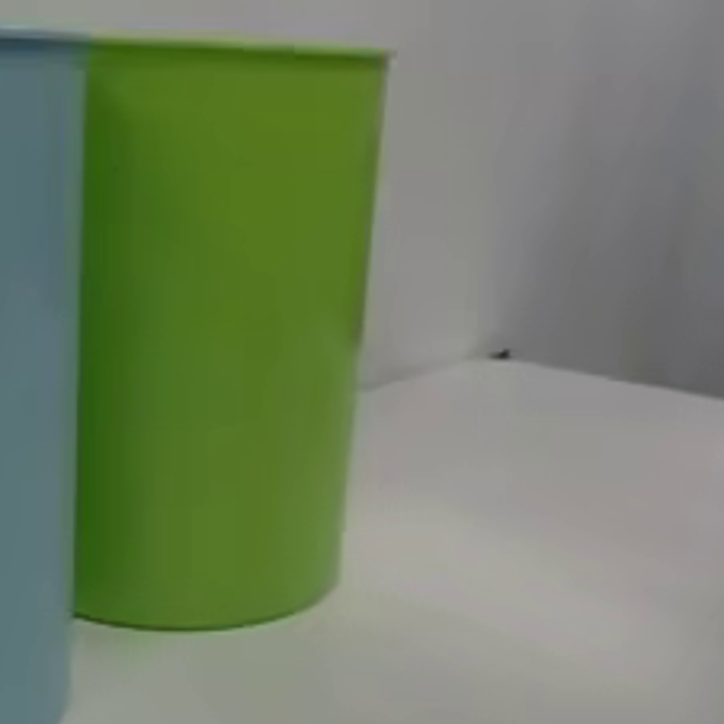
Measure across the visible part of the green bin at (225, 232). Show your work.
Real size ≈ 21.7 cm
Opposite edges: (218, 625), (238, 46)
Size in pixels = √((238 - 218)² + (625 - 46)²) = 579 px
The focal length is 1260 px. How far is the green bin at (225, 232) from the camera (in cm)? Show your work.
Distance from the camera = focal length × real size / size in pixels = 1260 × 21.7 / 579 = 47.2 cm
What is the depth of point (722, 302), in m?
1.330
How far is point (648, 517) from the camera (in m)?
0.645
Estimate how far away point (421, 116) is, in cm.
83.4
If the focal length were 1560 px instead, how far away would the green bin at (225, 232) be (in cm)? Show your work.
Distance from the camera = focal length × real size / size in pixels = 1560 × 21.7 / 579 = 58.5 cm
